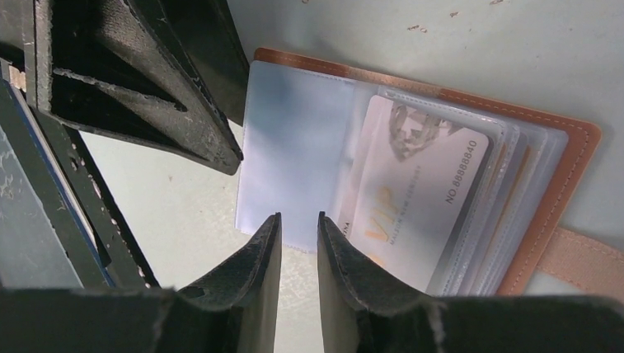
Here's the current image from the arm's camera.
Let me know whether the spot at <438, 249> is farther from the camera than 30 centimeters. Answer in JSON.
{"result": false}
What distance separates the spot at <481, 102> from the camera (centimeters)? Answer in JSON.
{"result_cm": 15}
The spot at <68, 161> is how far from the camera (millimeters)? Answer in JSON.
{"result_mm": 334}
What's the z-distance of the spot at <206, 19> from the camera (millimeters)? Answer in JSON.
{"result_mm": 171}
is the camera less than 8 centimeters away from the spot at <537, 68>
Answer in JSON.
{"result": false}
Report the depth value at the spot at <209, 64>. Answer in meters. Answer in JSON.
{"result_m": 0.18}
